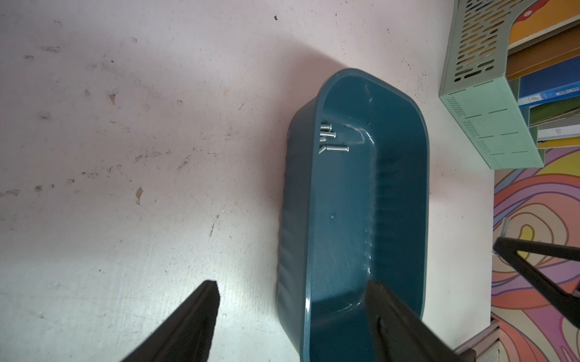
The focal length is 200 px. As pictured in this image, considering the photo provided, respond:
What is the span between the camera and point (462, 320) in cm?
42.2

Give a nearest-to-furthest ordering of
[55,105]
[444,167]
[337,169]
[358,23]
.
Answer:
[55,105] → [337,169] → [358,23] → [444,167]

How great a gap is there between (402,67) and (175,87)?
0.322 meters

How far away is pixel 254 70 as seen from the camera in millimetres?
186

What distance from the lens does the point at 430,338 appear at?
0.200ft

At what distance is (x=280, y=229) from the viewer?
7.82 inches

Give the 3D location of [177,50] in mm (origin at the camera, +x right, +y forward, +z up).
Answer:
(-86, 154, 91)

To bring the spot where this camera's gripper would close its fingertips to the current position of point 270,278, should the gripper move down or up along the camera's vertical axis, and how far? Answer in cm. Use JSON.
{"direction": "down", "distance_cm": 4.0}

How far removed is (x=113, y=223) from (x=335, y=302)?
22.2cm

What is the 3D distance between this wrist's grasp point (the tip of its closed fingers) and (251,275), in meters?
0.100

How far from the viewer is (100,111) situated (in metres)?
0.130

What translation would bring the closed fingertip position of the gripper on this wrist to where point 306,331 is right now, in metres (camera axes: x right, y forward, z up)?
(0.011, 0.044, -0.049)

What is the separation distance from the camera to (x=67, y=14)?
4.85 inches

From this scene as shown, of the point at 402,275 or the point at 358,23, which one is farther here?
the point at 358,23

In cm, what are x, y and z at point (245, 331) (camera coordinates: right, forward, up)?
(-4.0, 18.0, -12.8)

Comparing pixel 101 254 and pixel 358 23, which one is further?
pixel 358 23

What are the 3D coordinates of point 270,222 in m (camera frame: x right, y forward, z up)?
(-0.019, 0.193, -0.040)

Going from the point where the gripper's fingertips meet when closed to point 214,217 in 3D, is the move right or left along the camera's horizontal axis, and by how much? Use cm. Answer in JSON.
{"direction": "left", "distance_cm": 6.2}

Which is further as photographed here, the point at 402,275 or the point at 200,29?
the point at 402,275

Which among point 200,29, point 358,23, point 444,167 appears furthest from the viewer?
point 444,167

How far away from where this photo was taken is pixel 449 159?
395mm

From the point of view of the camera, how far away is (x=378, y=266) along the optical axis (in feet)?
0.852

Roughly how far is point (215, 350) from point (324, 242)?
133 mm

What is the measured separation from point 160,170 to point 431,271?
0.428 m

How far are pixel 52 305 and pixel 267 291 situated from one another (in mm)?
142

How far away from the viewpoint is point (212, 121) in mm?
167

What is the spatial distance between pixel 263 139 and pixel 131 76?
4.09 inches
